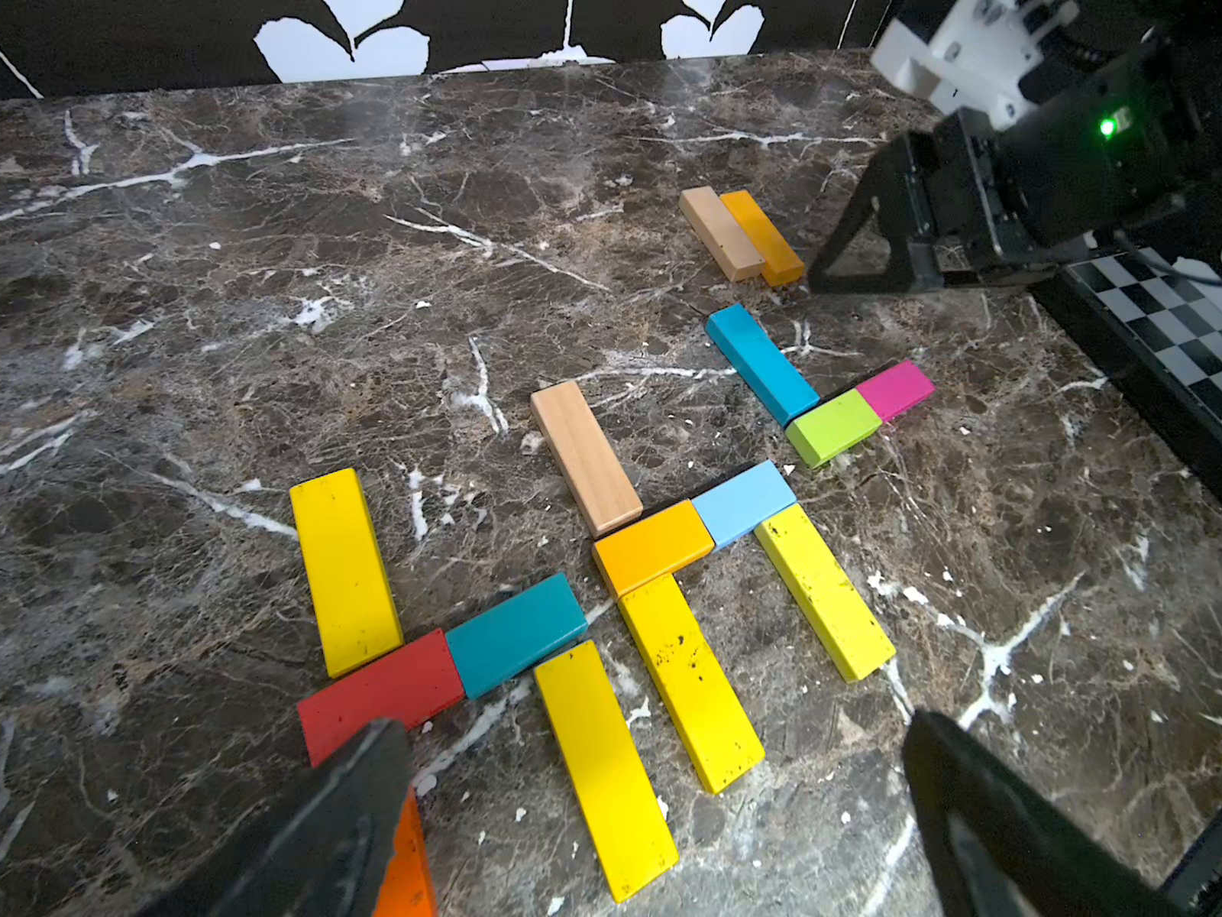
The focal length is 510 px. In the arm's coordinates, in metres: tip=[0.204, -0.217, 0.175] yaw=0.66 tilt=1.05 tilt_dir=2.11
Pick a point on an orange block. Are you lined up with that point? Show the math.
Orange block: pixel (404, 883)
Spot straight below the gripper: (581, 771)
Gap right in the image ≈ -0.063 m
Gap up in the image ≈ -0.034 m
Image right, in the arm's axes = (cos(yaw), sin(yaw)) = (cos(0.66), sin(0.66)) = (0.790, 0.613)
Image up, in the arm's axes = (-sin(yaw), cos(yaw)) = (-0.613, 0.790)
Move = gap right × image right + gap up × image up = -0.063 × (0.790, 0.613) + (-0.034) × (-0.613, 0.790) = (-0.029, -0.065) m
New position = tip + move = (0.204, -0.217) + (-0.029, -0.065) = (0.175, -0.282) m
Distance to move = √((-0.029)² + (-0.065)²) = 0.071 m
Lined up (within 0.02 m)? 0.071 ≥ 0.02, so no
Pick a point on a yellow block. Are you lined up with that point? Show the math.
Yellow block: pixel (628, 832)
Spot straight below the gripper: (581, 771)
Gap right in the image ≈ 0.021 m
Gap up in the image ≈ -0.020 m
Image right, in the arm's axes = (cos(yaw), sin(yaw)) = (cos(0.66), sin(0.66)) = (0.790, 0.613)
Image up, in the arm's axes = (-sin(yaw), cos(yaw)) = (-0.613, 0.790)
Move = gap right × image right + gap up × image up = 0.021 × (0.790, 0.613) + (-0.020) × (-0.613, 0.790) = (0.029, -0.003) m
New position = tip + move = (0.204, -0.217) + (0.029, -0.003) = (0.233, -0.220) m
Distance to move = √(0.029² + (-0.003)²) = 0.029 m
Lined up (within 0.02 m)? 0.029 ≥ 0.02, so no
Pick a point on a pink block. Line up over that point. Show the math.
Pink block: pixel (898, 390)
Spot straight below the gripper: (581, 771)
Gap right in the image ≈ 0.210 m
Gap up in the image ≈ 0.217 m
Image right, in the arm's axes = (cos(yaw), sin(yaw)) = (cos(0.66), sin(0.66)) = (0.790, 0.613)
Image up, in the arm's axes = (-sin(yaw), cos(yaw)) = (-0.613, 0.790)
Move = gap right × image right + gap up × image up = 0.210 × (0.790, 0.613) + 0.217 × (-0.613, 0.790) = (0.033, 0.300) m
New position = tip + move = (0.204, -0.217) + (0.033, 0.300) = (0.237, 0.083) m
Distance to move = √(0.033² + 0.300²) = 0.302 m
Already lined up (within 0.02 m)? 0.302 ≥ 0.02, so no
